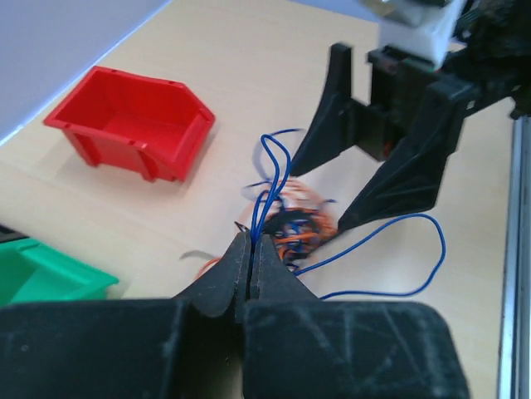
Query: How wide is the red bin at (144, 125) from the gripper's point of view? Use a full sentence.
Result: For the red bin at (144, 125), the width is 12.6 cm.
